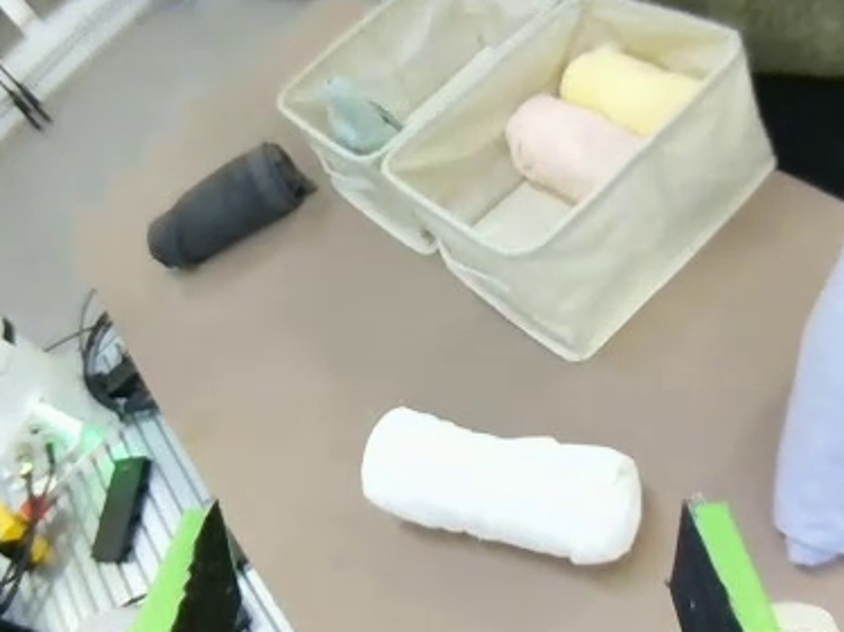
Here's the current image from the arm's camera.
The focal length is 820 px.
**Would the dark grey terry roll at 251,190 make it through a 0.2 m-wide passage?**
Yep.

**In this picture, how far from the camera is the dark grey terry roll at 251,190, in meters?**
0.949 m.

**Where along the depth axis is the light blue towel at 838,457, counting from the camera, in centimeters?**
48.2 cm.

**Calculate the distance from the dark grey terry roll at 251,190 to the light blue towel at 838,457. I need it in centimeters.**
70.8 cm.

